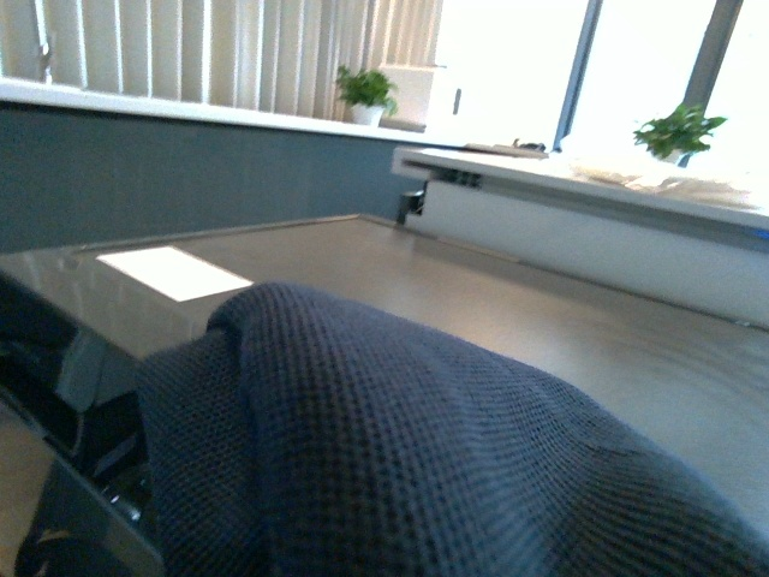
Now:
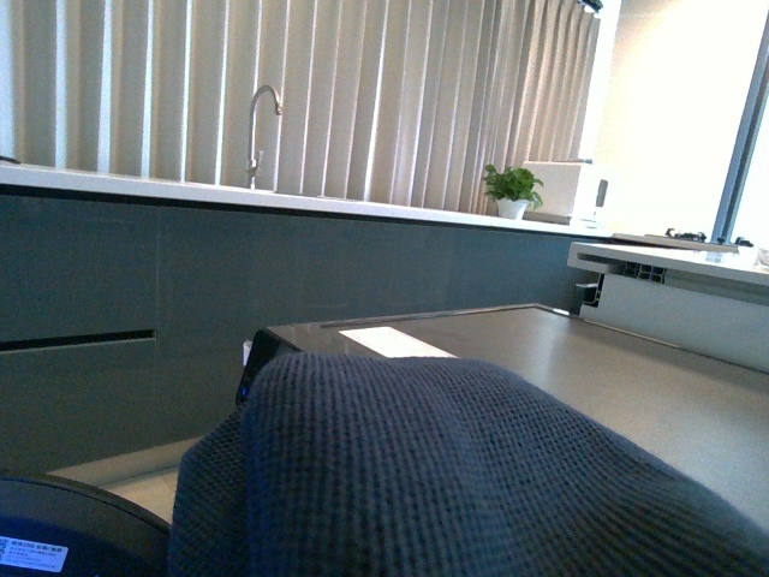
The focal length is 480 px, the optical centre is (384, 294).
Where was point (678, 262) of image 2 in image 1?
[493, 168]
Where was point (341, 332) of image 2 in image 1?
[101, 257]
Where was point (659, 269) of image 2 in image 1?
[476, 176]
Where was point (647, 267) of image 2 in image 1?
[464, 173]
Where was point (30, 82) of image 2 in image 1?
out of view
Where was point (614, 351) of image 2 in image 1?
[426, 260]
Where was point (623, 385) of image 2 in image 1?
[420, 295]
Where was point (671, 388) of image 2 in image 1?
[467, 295]
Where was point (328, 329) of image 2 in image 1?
[85, 255]
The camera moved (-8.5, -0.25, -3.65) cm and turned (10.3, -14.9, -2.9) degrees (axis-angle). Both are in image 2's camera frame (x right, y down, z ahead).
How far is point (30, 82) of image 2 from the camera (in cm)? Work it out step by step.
Match in image 1: out of view, so can't triangulate
Depth ≈ 148.9 cm
